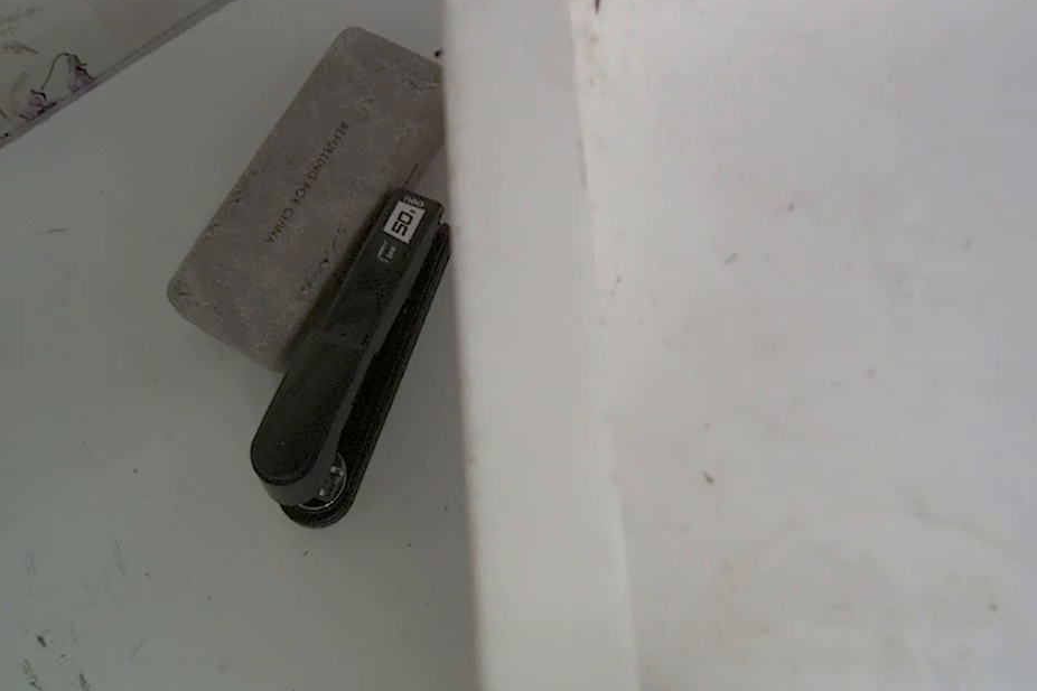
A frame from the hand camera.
Judging from the image, the grey rectangular block is about 16.0 centimeters long.
The estimated width of the grey rectangular block is 6.6 centimeters.
Looking through the camera, the grey rectangular block is about 36.2 centimeters away.
